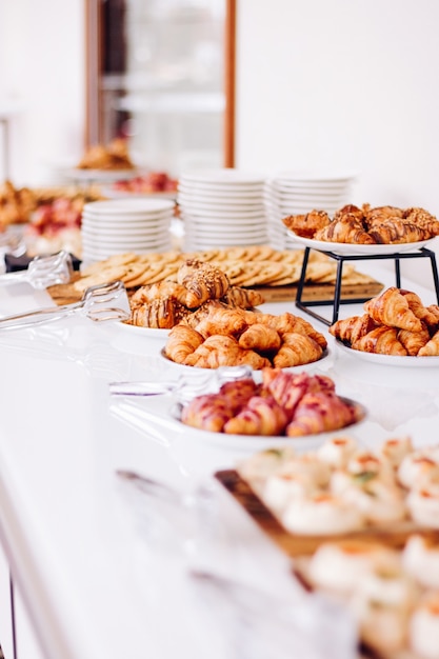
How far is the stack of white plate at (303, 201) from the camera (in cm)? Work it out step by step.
Opposite edges: (265, 201), (350, 201)
Physical size ≈ 18.8 cm
Size in the image = 350 - 265 = 85 px
Focal length ≈ 920 px
Distance from the camera = focal length · physical size / size in the image = 920 · 18.8 / 85 = 203.5 cm
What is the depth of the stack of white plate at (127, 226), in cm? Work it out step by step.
Opposite edges: (80, 233), (171, 222)
Physical size ≈ 19.8 cm
Size in the image = √((171 - 80)² + (233 - 222)²) = 92 px
Distance from the camera = focal length · physical size / size in the image = 920 · 19.8 / 92 = 198.0 cm
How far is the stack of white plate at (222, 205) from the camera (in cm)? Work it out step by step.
Opposite edges: (179, 209), (265, 209)
Physical size ≈ 19.2 cm
Size in the image = 265 - 179 = 86 px
Distance from the camera = focal length · physical size / size in the image = 920 · 19.2 / 86 = 205.4 cm
